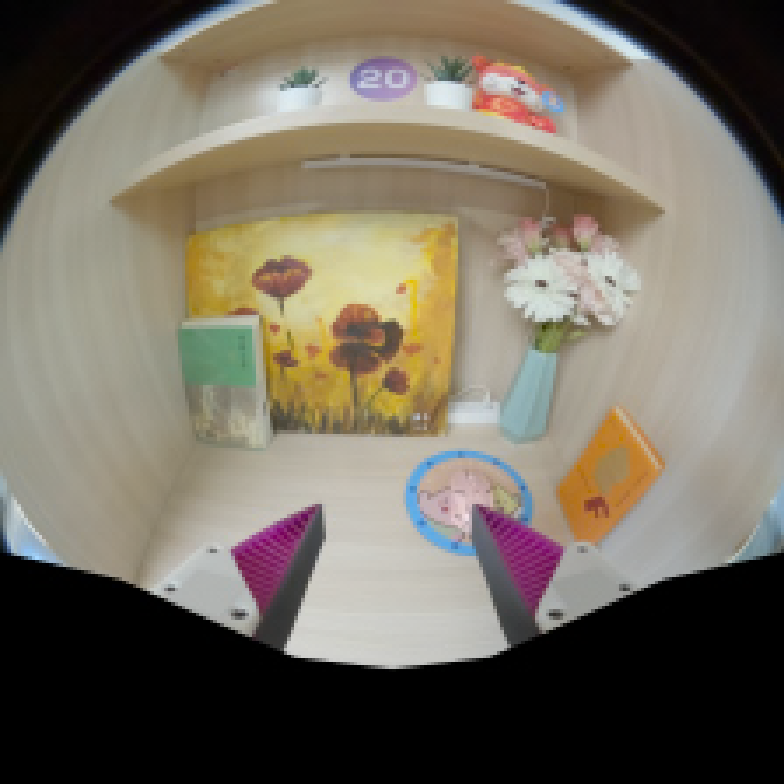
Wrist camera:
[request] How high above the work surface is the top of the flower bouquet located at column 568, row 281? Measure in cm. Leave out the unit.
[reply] 41.3
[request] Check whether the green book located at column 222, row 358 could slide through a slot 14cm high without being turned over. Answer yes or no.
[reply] No
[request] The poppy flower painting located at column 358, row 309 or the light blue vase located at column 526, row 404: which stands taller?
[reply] poppy flower painting
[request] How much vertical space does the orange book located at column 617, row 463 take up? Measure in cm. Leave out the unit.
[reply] 19.1
